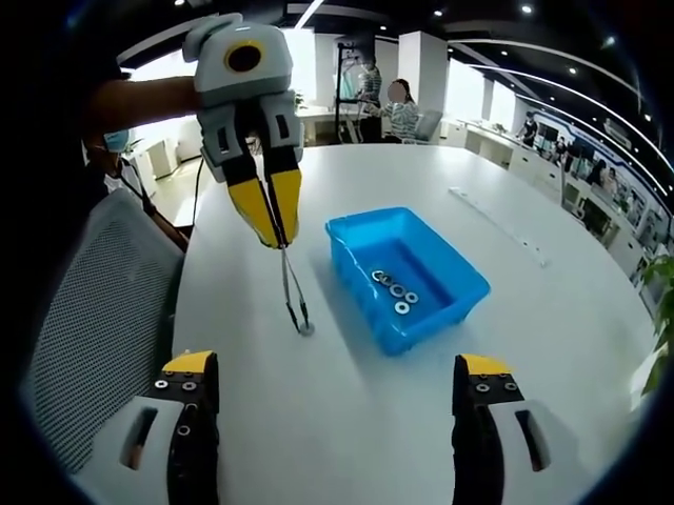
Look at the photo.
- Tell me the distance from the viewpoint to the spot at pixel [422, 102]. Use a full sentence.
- Along the camera's viewing axis, the spot at pixel [422, 102] is 326.8 cm out.
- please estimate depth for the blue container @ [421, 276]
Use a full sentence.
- From the viewpoint of this photo, the blue container @ [421, 276] is 26.9 cm away.
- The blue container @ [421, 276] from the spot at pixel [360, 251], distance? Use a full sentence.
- A string stretched from the blue container @ [421, 276] to the spot at pixel [360, 251] would measure 8.8 cm.
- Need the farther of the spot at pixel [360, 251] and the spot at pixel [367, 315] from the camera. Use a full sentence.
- Of the spot at pixel [360, 251] and the spot at pixel [367, 315], the more distant from the viewpoint is the spot at pixel [360, 251].
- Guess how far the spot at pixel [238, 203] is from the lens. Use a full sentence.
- Relative to the camera, the spot at pixel [238, 203] sits at a depth of 12.6 cm.
